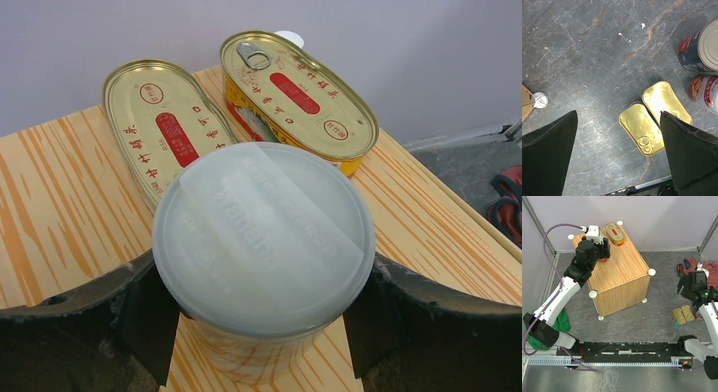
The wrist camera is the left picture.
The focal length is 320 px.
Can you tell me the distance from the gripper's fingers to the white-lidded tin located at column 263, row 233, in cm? Roughly 5.8 cm.
